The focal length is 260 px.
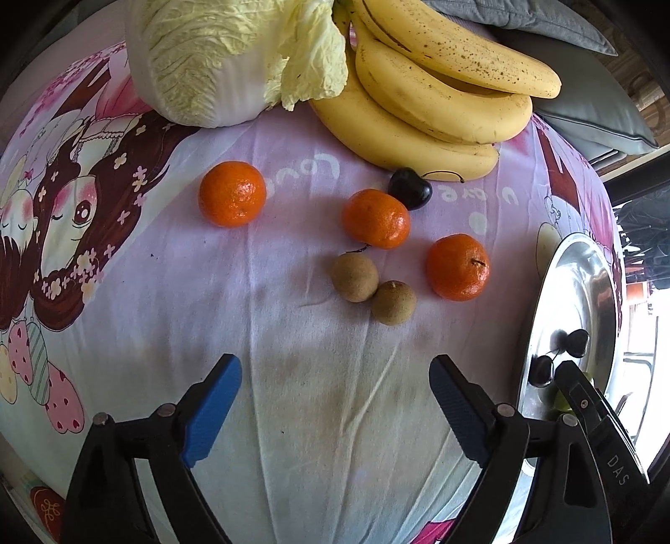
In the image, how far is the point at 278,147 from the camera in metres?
0.16

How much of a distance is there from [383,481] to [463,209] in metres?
0.22

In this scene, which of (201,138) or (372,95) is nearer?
(372,95)

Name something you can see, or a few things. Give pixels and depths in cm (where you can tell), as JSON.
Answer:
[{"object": "napa cabbage", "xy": [218, 62]}, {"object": "dark cherry", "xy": [411, 188], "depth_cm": 15.7}]

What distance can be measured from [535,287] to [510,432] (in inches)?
7.57

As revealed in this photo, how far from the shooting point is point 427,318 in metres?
0.17

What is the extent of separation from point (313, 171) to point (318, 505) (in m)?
0.24

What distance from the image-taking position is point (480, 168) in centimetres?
17.5

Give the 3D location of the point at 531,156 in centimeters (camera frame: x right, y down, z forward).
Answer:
(24.1, -16.1, 21.4)

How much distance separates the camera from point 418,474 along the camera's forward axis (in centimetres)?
15.2

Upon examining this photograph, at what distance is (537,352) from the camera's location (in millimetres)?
186

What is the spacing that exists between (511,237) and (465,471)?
21.2cm

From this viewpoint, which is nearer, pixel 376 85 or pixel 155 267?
pixel 376 85

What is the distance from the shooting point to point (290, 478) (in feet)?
0.45

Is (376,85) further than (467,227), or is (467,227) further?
(467,227)

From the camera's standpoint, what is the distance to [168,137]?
147mm

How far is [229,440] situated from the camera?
0.14 meters

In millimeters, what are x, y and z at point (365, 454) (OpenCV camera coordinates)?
(21, 114, 148)
